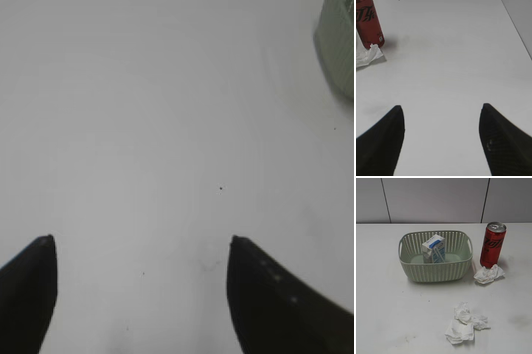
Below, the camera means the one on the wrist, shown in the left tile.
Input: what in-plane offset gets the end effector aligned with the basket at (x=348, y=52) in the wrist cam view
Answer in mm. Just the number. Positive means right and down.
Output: 210, -51
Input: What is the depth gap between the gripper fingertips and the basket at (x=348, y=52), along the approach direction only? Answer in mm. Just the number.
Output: 285
